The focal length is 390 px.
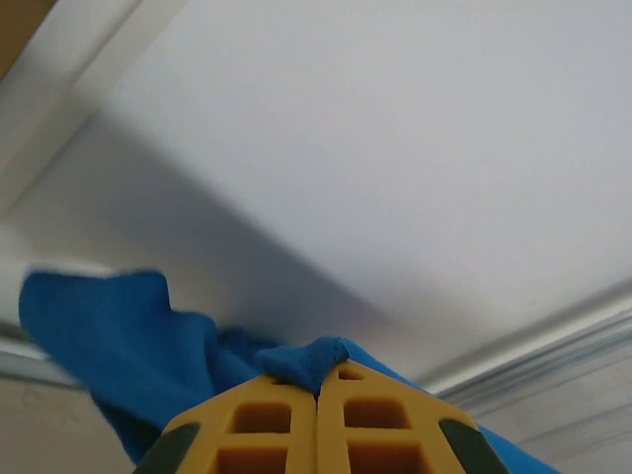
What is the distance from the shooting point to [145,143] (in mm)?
385

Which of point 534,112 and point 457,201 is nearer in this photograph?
point 534,112

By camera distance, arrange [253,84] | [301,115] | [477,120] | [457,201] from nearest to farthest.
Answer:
[253,84] → [301,115] → [477,120] → [457,201]

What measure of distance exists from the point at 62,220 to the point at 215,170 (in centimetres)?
18.6

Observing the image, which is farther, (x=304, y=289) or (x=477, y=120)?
(x=304, y=289)

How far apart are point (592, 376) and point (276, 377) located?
93.9 cm

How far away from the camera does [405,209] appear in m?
0.519

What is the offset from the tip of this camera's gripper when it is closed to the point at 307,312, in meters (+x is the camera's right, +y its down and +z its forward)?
(-0.008, 0.100, 0.571)

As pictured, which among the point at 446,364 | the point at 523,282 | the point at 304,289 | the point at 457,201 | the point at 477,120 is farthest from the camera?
the point at 446,364

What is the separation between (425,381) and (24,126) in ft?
3.120

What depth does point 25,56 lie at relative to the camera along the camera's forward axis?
307 mm

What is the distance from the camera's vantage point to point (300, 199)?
0.476m

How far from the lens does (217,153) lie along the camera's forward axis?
407 millimetres

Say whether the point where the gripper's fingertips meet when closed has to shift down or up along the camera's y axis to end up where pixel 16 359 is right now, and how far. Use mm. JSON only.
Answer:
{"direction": "down", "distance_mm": 123}

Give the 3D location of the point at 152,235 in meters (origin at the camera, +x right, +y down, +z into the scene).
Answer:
(-0.197, 0.001, 0.473)

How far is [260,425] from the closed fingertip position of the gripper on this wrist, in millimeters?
23

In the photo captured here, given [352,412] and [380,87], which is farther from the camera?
[380,87]

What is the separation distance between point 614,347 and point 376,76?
2.561 ft

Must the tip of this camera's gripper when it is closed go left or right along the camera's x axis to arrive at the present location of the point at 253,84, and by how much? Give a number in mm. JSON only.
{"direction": "left", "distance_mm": 56}

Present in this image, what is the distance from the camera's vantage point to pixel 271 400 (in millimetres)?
71

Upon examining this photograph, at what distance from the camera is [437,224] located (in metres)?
0.554

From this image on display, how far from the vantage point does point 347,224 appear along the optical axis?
0.522 metres

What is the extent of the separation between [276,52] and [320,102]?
0.066 meters

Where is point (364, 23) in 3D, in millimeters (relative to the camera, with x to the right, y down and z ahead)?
(47, -186, 337)

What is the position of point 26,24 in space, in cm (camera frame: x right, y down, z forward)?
(-21.8, -16.0, 29.0)

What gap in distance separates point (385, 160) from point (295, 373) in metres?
0.402

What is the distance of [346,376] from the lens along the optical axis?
8.2 cm
